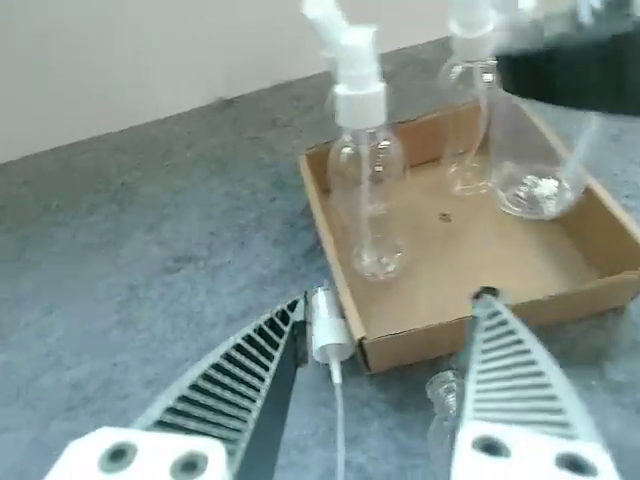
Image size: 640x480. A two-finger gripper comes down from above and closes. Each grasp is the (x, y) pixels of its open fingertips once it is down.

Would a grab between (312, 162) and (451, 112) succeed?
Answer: No

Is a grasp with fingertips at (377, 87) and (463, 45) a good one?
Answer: No

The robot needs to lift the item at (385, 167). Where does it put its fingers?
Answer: [[327, 97], [389, 120]]

